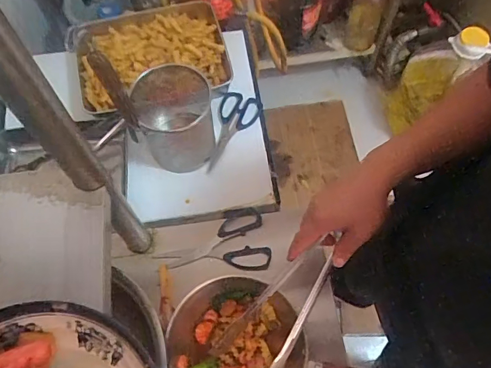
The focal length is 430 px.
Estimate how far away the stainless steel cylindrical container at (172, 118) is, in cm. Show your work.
Edge pixels: (173, 63), (173, 172)
True span across the view ~ 20.4 cm
Span in pixels = 172 - 63 = 109 px
Depth = focal length * true span / span in pixels = 430 * 20.4 / 109 = 80.5 cm
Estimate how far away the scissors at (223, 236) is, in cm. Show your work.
Edge pixels: (166, 265), (260, 212)
True span across the view ~ 17.2 cm
Span in pixels = sqrt((260 - 166)**2 + (265 - 212)**2) = 108 px
Depth = focal length * true span / span in pixels = 430 * 17.2 / 108 = 68.5 cm
